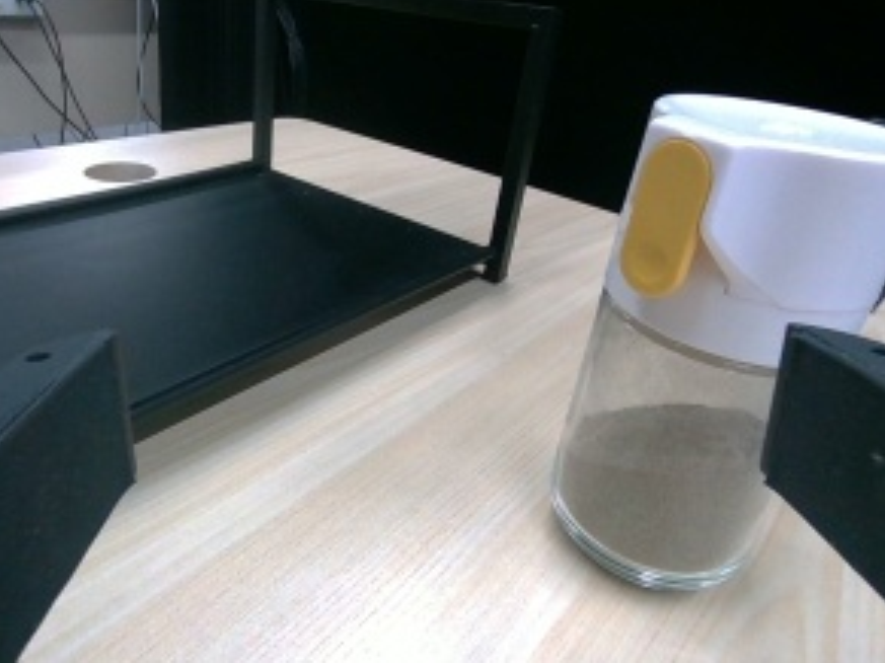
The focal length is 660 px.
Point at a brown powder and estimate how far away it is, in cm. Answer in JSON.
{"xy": [664, 491], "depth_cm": 14.5}
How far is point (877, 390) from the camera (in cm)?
7.4
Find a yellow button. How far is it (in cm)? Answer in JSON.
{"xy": [673, 183], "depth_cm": 11.3}
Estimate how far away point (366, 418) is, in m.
0.214
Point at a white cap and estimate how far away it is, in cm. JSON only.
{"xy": [780, 190], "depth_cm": 10.7}
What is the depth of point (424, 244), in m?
0.331
